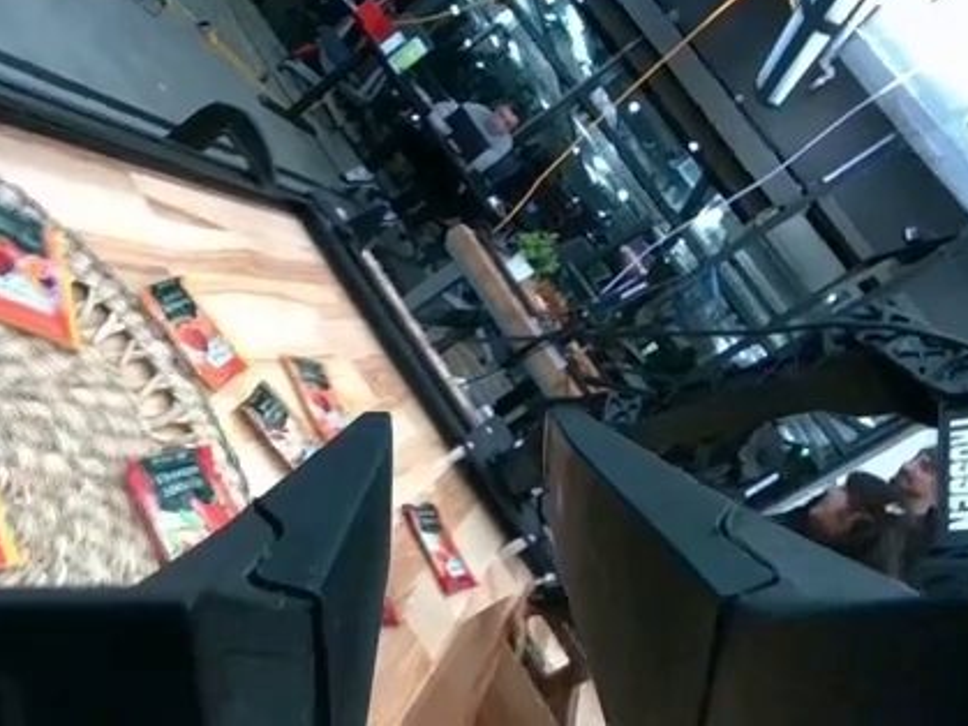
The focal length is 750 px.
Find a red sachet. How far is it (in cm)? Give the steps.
Pixel: (451, 572)
Edge pixels: (418, 504), (459, 587)
Size in pixels = √((459 − 418)² + (587 − 504)²) = 93 px
Real size ≈ 7.0 cm
Distance = focal length × real size / size in pixels = 750 × 7.0 / 93 = 56.5 cm
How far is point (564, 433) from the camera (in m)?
0.096
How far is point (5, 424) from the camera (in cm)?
28.5
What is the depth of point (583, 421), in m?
0.101
